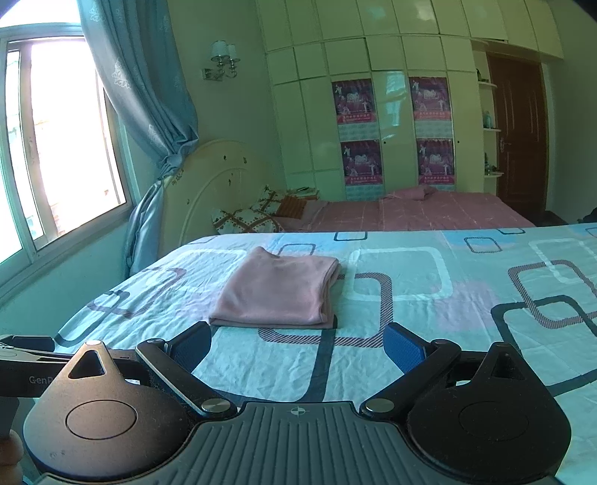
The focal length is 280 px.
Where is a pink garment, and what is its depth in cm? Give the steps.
Location: (272, 292)
Edges: (225, 284), (329, 296)
Apparent span = √((329 - 225)² + (296 - 284)²) = 105 px
Real span ≈ 22.6 cm
Distance = focal length × real span / apparent span = 280 × 22.6 / 105 = 60.3 cm
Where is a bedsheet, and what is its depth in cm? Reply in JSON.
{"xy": [521, 287], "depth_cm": 48.0}
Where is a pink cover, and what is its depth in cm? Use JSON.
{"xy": [444, 211], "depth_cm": 162.4}
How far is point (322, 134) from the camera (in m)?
2.562
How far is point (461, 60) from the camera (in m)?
1.819
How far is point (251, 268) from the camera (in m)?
0.645
